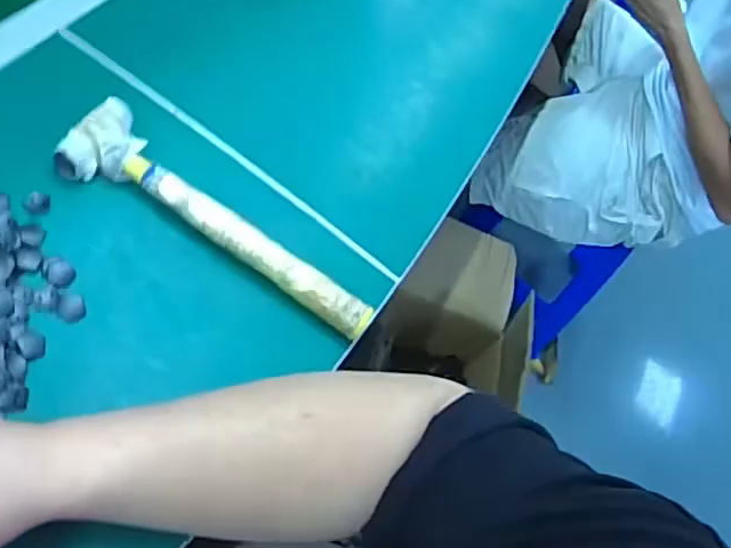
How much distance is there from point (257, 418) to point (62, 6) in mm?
416

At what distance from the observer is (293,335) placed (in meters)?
0.468

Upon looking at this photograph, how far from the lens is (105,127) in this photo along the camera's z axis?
18.07 inches

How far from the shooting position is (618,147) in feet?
3.593

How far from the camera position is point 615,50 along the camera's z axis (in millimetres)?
1284

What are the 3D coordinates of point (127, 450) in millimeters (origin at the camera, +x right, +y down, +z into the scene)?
(-105, 83, 302)

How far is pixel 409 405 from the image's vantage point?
15.73 inches

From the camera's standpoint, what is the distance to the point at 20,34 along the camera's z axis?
509 mm

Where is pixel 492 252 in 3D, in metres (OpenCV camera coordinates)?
(0.232, -0.033, 1.245)

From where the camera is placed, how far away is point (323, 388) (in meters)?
0.381

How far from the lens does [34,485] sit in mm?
272

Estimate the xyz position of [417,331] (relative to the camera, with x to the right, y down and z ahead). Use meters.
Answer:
(0.096, 0.102, 1.255)

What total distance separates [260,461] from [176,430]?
0.047 m

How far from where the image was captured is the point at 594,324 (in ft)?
4.992
